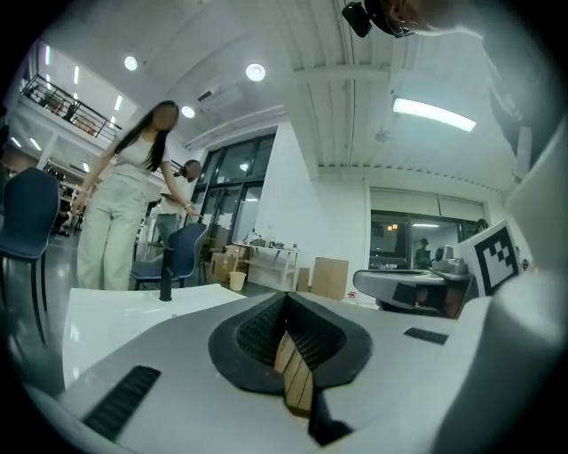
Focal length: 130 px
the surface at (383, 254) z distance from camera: 225.8 cm
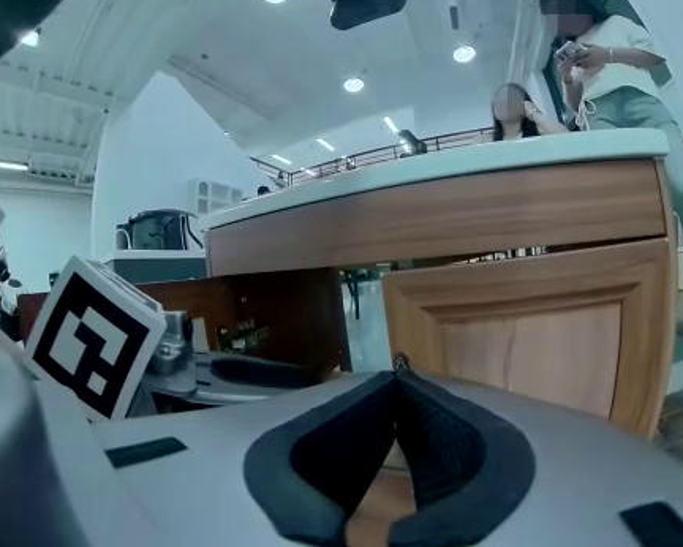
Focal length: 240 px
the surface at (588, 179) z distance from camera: 12.1 cm
